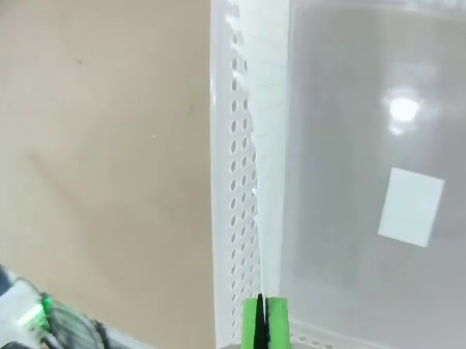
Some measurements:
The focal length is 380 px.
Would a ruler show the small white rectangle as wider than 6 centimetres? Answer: Nope
